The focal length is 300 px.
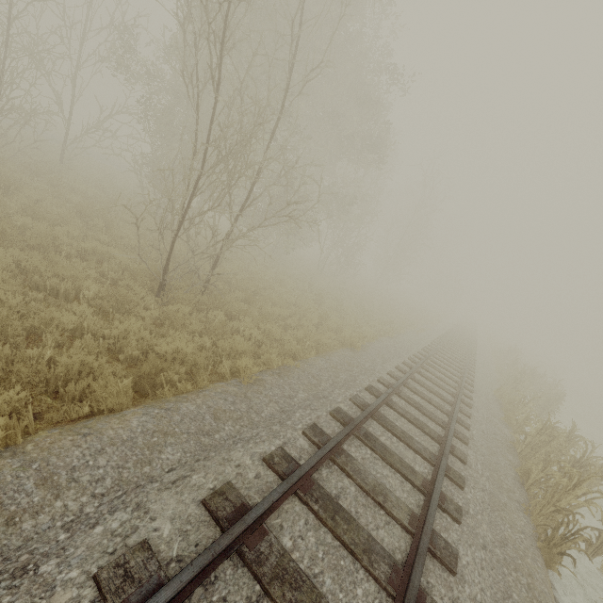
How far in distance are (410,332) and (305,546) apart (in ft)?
55.7

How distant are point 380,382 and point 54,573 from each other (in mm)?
7122

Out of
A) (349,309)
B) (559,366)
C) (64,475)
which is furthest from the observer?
(559,366)

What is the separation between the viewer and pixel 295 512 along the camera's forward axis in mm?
3457

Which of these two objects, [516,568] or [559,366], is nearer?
[516,568]

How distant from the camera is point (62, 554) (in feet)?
7.47

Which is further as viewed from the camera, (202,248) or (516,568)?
(202,248)

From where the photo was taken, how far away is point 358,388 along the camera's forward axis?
7219 mm

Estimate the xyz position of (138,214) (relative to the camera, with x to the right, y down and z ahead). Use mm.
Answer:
(-7760, -4137, 14312)

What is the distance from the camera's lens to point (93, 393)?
4.03 m

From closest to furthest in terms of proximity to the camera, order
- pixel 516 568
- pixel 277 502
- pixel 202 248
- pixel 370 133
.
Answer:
pixel 277 502
pixel 516 568
pixel 202 248
pixel 370 133

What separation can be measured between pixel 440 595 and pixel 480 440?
542 centimetres

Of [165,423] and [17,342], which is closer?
[165,423]

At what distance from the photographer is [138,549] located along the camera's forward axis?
244 cm

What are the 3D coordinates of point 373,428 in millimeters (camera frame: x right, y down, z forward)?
(1406, 2473, 5883)

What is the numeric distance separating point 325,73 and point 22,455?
792 inches

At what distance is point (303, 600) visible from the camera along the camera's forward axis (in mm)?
2641

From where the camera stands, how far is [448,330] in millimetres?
26047

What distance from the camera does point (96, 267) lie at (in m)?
8.34

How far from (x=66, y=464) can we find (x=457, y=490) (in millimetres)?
5808

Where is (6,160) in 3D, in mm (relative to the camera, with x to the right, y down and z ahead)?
(-11412, -5442, 11648)

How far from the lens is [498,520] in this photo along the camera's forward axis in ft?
17.3

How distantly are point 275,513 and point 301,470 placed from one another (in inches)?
22.0
